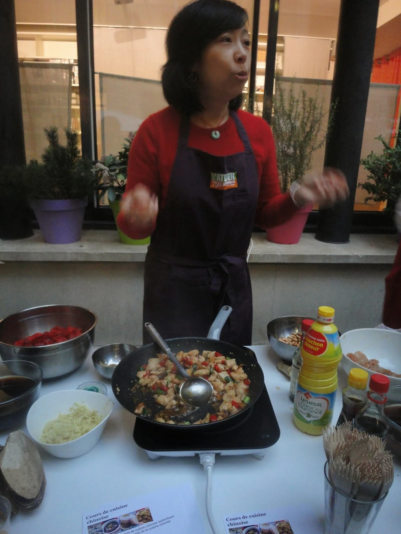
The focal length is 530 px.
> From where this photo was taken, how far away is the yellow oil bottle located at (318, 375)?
About 110.2 cm
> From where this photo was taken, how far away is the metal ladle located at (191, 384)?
About 116.6 cm
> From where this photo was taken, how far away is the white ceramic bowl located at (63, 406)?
About 115.9 cm
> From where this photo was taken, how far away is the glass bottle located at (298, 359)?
About 124.0 cm
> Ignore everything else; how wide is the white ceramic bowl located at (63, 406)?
About 18.4 cm
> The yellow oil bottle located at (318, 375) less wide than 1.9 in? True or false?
False
